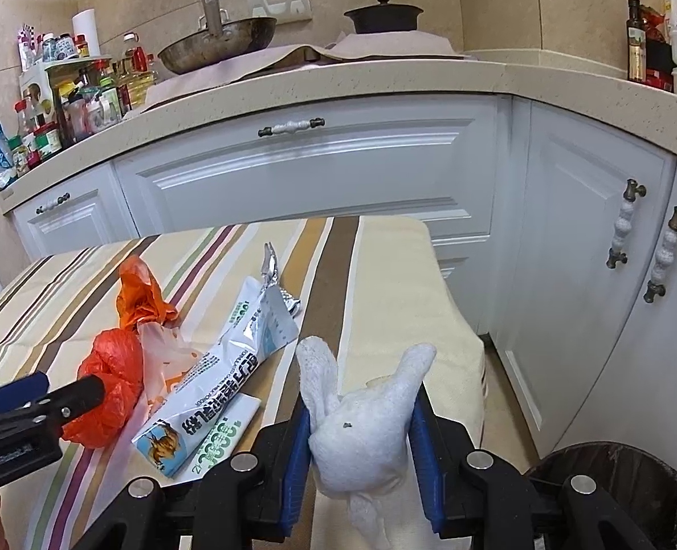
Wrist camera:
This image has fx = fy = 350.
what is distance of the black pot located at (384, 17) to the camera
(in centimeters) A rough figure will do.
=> 67 cm
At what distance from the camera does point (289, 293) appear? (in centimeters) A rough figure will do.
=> 29 cm
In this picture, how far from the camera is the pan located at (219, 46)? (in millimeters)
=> 645 mm
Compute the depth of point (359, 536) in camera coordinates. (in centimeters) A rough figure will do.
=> 12 cm
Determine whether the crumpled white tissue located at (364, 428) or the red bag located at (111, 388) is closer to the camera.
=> the crumpled white tissue
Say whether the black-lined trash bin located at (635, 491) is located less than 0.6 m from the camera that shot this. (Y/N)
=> Y
